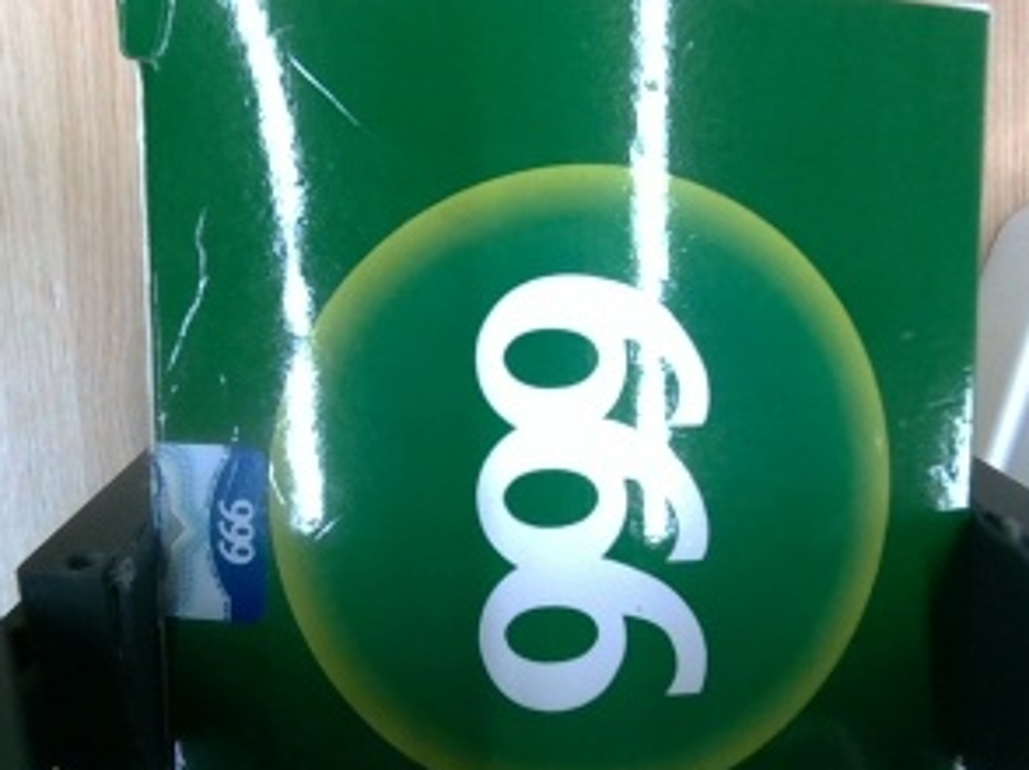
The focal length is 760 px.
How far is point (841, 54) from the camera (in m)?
0.068
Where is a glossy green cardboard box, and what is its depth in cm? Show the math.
Pixel: (561, 236)
Edges: (159, 418), (967, 418)
Span in the image = 967 - 159 = 808 px
Actual span ~ 7.7 cm
Distance = focal length * actual span / span in the image = 760 * 7.7 / 808 = 7.2 cm
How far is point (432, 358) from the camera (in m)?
0.070
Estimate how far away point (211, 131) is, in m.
0.067
